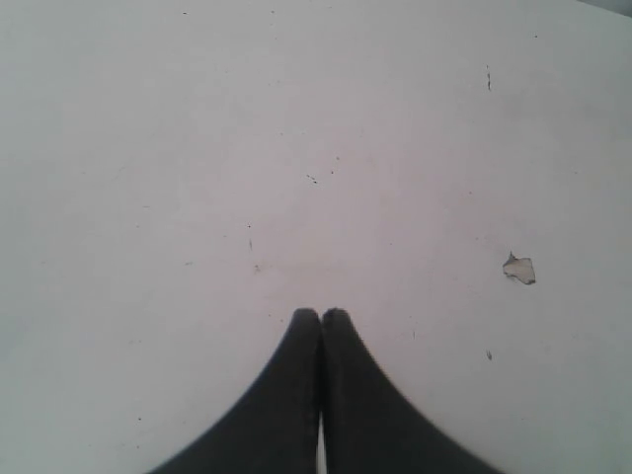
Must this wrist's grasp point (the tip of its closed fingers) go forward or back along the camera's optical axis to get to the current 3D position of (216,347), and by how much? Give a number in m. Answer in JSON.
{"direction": "forward", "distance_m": 0.115}

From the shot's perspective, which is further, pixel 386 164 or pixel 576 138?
pixel 576 138

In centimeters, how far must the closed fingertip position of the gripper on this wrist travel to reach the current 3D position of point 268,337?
12.9

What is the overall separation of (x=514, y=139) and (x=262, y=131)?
208 millimetres

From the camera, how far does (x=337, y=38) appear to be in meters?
0.449

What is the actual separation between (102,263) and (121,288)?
0.063 ft

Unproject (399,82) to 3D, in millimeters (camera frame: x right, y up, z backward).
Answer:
(73, 114, -421)

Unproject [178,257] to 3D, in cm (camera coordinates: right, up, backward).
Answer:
(-7.4, -2.3, -26.3)

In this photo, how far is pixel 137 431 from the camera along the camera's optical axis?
0.205 metres

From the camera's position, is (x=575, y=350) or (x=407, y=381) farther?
(x=575, y=350)

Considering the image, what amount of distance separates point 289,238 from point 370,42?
252 millimetres

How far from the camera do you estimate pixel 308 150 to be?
341mm

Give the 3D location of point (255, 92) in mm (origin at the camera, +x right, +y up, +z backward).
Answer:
(-46, 94, -372)

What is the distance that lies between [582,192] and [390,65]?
0.620 ft

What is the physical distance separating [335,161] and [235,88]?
0.100 m

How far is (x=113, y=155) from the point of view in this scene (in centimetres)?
30.1

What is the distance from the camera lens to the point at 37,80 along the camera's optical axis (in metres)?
0.332

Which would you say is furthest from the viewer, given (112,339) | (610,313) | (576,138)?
(576,138)

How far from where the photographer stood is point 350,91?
39.9cm

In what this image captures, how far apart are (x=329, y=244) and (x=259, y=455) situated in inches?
8.97

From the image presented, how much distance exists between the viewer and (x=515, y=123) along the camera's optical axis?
1.361 feet

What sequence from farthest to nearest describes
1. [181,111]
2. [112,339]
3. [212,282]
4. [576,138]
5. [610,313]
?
1. [576,138]
2. [181,111]
3. [610,313]
4. [212,282]
5. [112,339]

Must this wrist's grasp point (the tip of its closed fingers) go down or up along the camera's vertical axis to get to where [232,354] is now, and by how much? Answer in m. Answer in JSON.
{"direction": "down", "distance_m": 0.035}

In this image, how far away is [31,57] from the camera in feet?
1.136

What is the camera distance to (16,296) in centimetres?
23.2

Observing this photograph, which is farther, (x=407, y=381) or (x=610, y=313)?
(x=610, y=313)

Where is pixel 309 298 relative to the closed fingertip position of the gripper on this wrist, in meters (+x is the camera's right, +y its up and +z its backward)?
(-0.005, -0.013, -0.143)
